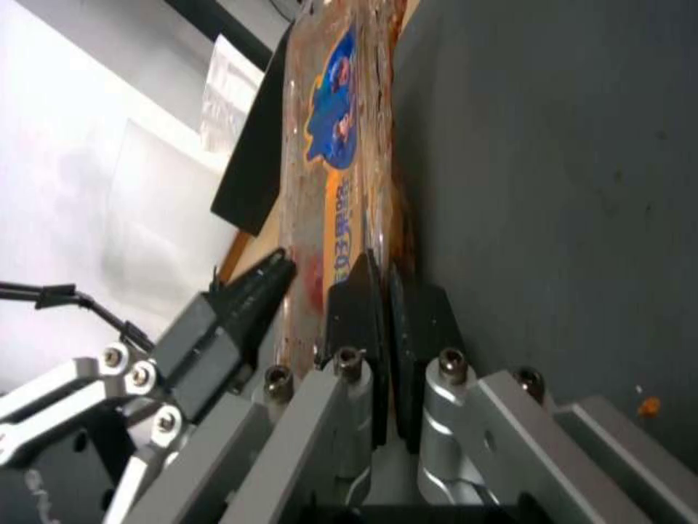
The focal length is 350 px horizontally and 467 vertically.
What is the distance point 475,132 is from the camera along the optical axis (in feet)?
0.519

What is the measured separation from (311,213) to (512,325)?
106 millimetres

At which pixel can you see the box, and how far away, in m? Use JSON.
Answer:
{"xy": [339, 146], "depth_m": 0.177}

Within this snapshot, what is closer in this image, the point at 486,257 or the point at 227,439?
the point at 227,439

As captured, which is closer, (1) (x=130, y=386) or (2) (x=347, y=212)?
(1) (x=130, y=386)

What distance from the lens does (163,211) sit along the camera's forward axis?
62.6 cm

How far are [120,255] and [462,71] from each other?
0.787 metres

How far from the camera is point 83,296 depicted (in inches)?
28.08

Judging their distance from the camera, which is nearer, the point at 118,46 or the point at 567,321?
the point at 567,321

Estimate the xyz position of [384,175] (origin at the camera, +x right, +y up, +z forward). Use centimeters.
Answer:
(1.3, 2.6, 14.2)

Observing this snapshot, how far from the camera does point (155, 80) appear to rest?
1.990 ft

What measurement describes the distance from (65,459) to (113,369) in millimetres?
27

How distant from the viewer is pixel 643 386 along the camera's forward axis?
0.246 feet

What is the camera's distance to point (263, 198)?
540mm

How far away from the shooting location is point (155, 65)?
2.036 ft

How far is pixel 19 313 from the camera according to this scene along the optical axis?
2.692 feet

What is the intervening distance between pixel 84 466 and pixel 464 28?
0.779 ft

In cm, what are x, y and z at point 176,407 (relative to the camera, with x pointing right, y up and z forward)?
(-6.6, -4.1, 13.3)
